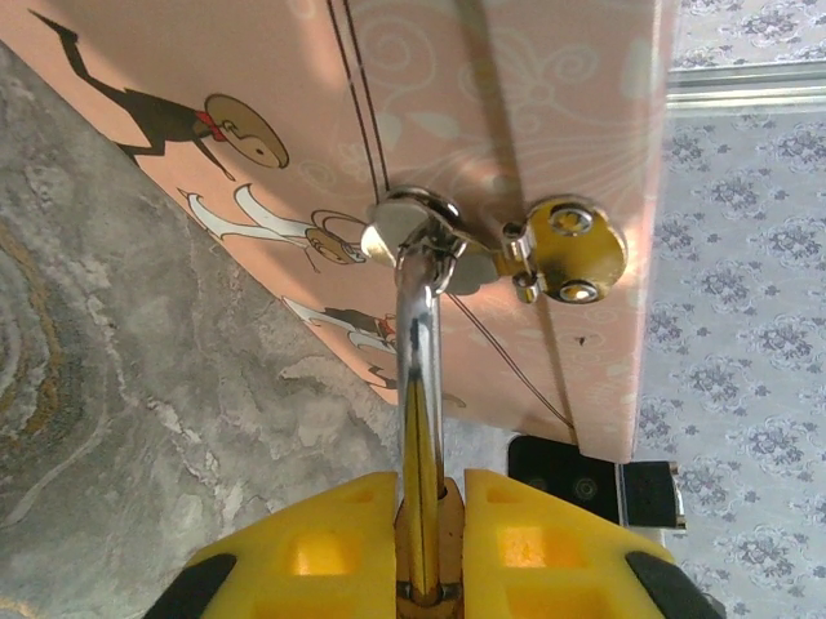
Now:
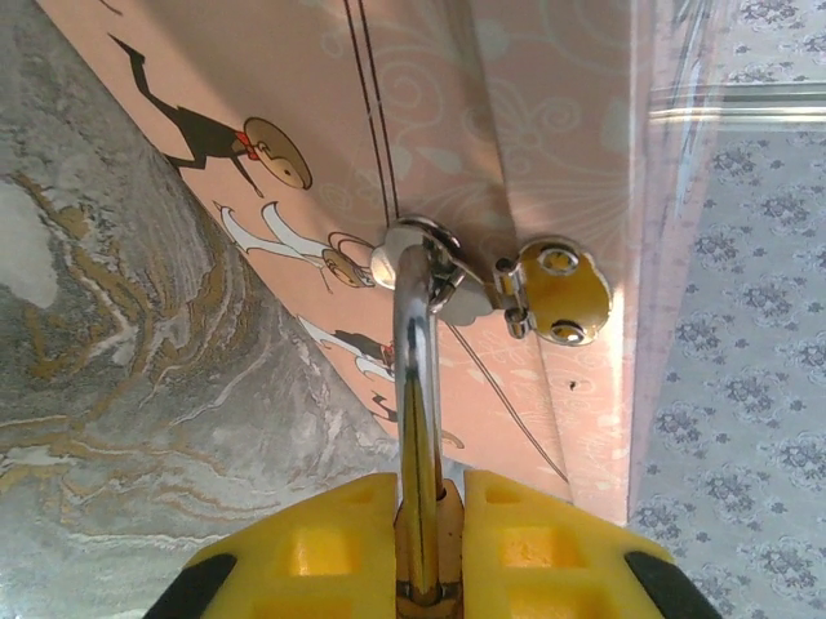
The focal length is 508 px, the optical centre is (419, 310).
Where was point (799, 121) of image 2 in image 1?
[742, 105]
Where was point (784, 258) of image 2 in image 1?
[738, 243]
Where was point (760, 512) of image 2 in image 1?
[734, 503]
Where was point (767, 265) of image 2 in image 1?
[722, 250]
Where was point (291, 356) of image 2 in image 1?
[148, 428]
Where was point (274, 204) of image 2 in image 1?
moved
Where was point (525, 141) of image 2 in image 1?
moved
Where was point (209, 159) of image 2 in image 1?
moved
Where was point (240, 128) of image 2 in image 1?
moved
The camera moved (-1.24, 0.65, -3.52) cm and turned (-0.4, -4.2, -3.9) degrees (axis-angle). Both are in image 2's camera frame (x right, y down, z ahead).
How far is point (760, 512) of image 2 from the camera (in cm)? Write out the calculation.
In image 1: (734, 503)
Lens distortion: small
Corrected for the turn = (734, 503) rotated by (0.4, 4.2, 3.9) degrees = (772, 532)
Parallax in y = 532 - 512 = 20 px
Pixels from centre = 532 - 310 = 222 px
Depth = (focal length × move down - pixels from centre × move ahead) / parallax = (508 × 0.65 - 222 × (-3.52)) / 20 = (330.2 - (-781.44)) / 20 = 1111.64 / 20 = 55.6 cm
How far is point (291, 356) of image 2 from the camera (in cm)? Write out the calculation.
In image 1: (148, 428)
Lens distortion: small
Corrected for the turn = (148, 428) rotated by (0.4, 4.2, 3.9) degrees = (188, 403)
Parallax in x = 188 - 291 = -103 px
Pixels from centre = 188 - 419 = -231 px
Depth = (focal length × move right - pixels from centre × move ahead) / parallax = (508 × (-1.24) - (-231) × (-3.52)) / (-103) = (-629.92 - 813.12) / (-103) = -1443.04 / (-103) = 14.0 cm
